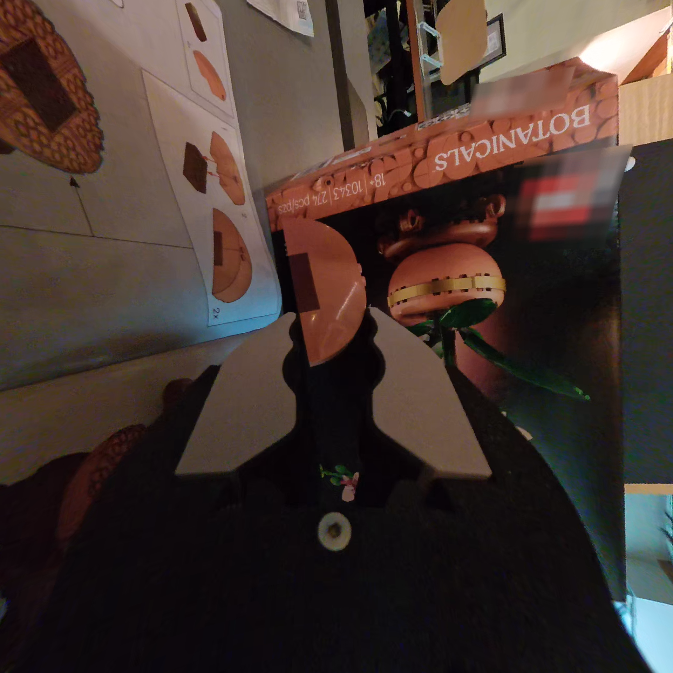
1. Depth reading at the spot at (664, 206)? Answer in cm.
21.7 cm
2. depth from camera for the spot at (651, 652)
Answer in cm.
309.3 cm
3. Please determine whether the spot at (351, 239) is closer to the camera than the spot at (23, 459).
no
4. What is the distance between the camera and the spot at (325, 351)? Answer in cm.
12.1 cm
5. Is it more than 20 cm from the camera to the spot at (21, 550)?
no
6. How far away from the viewer does the spot at (496, 29) sit? Answer in cm.
203.6 cm
7. Give an estimate of the distance between the spot at (351, 239) and the spot at (651, 652). Answer in cm.
572.0 cm
